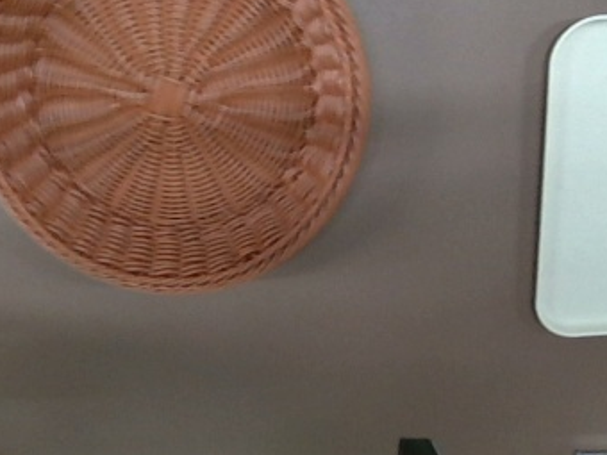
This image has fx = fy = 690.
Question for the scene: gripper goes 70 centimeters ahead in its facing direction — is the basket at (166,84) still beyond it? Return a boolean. false
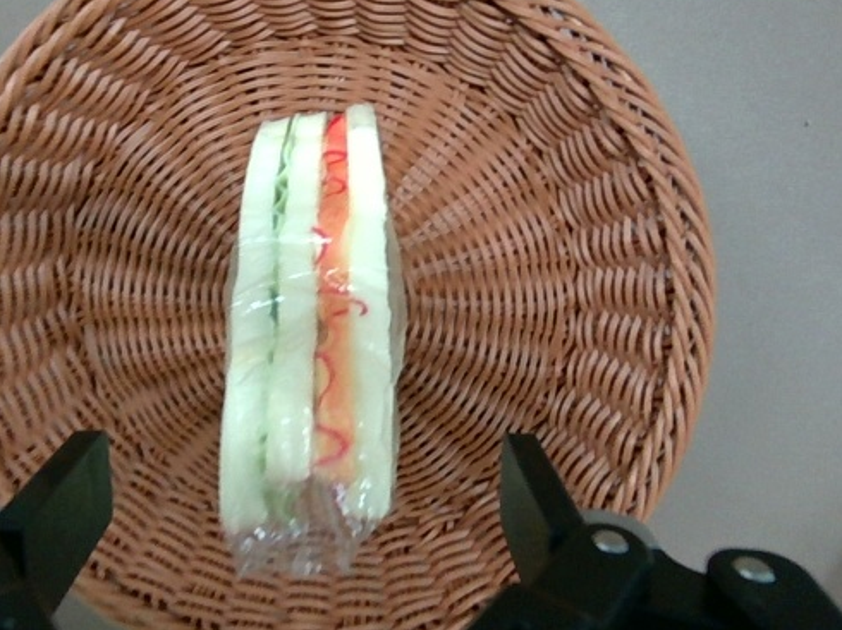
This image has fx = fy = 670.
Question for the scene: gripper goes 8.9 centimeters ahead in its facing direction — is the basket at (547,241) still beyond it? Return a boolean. true
